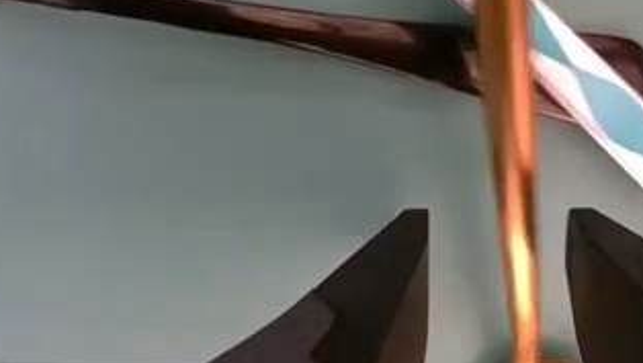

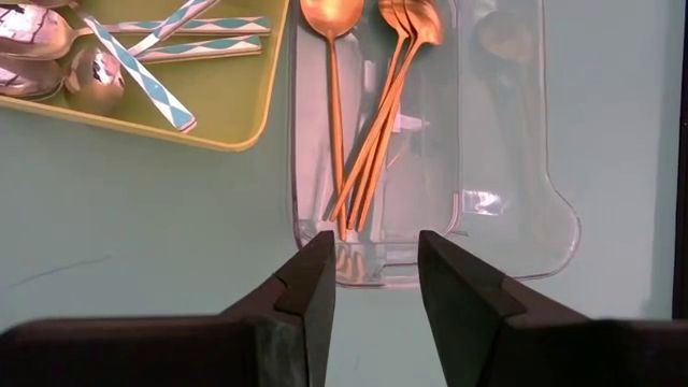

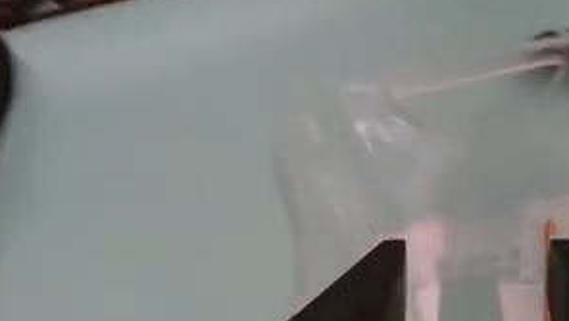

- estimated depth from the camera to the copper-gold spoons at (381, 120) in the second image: 27.6 cm
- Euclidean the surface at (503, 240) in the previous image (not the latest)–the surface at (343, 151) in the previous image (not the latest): 16.5 cm
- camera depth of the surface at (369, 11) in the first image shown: 10.7 cm
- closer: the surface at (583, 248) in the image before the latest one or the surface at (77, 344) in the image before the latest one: the surface at (77, 344) in the image before the latest one
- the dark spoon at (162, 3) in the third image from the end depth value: 10.0 cm
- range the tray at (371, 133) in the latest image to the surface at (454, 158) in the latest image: 5.5 cm
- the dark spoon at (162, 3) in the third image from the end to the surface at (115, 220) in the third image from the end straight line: 3.6 cm
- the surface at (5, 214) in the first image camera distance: 11.0 cm
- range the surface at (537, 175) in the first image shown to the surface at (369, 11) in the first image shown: 4.8 cm
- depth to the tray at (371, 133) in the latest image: 37.7 cm
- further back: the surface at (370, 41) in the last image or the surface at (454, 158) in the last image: the surface at (370, 41) in the last image
